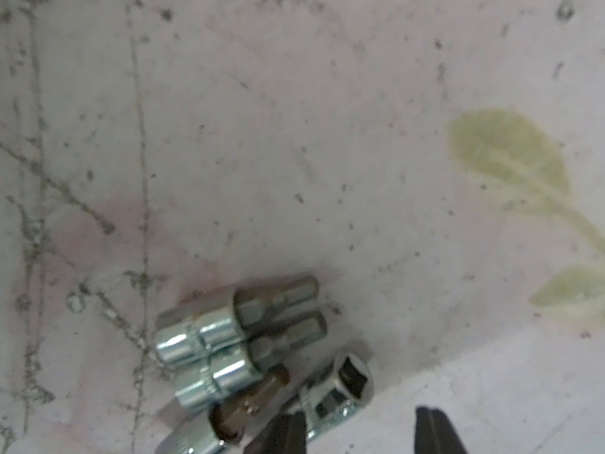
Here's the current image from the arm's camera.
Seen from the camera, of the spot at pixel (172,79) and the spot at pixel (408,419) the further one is the spot at pixel (408,419).
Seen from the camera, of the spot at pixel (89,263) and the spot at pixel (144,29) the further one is the spot at pixel (89,263).
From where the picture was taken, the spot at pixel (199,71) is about 85 mm away.
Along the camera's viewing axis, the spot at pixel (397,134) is 84 mm out.
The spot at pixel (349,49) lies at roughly 78 mm from the camera.
